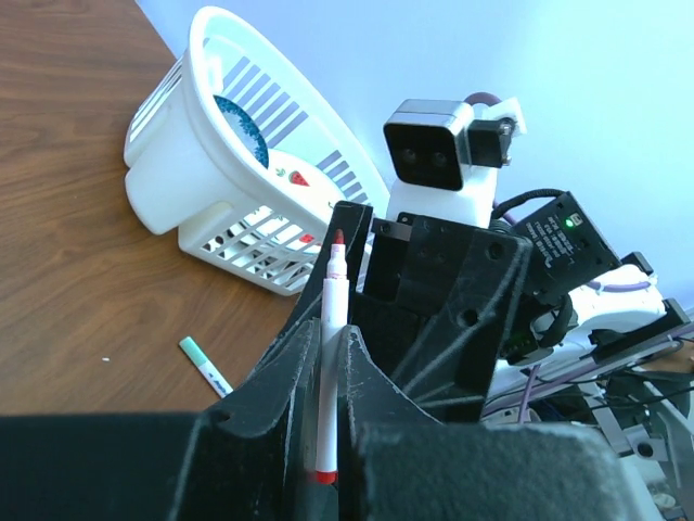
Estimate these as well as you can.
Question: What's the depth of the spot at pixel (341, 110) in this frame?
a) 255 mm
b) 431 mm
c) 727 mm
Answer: c)

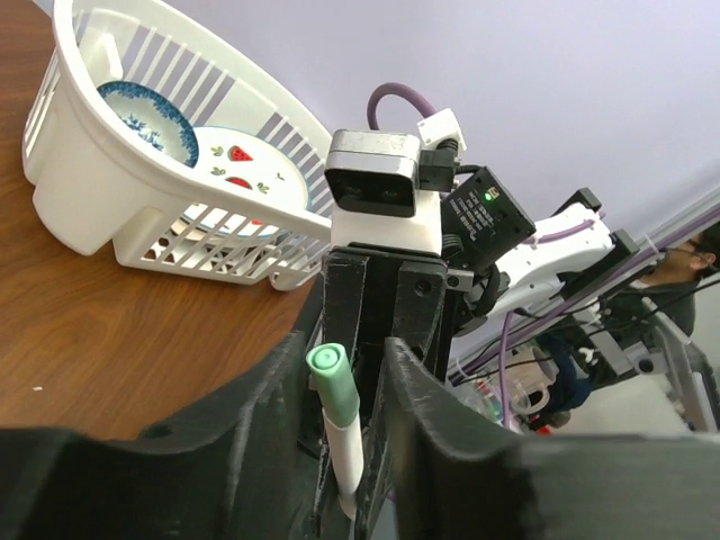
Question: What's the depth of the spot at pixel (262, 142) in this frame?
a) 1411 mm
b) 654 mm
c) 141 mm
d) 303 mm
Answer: b)

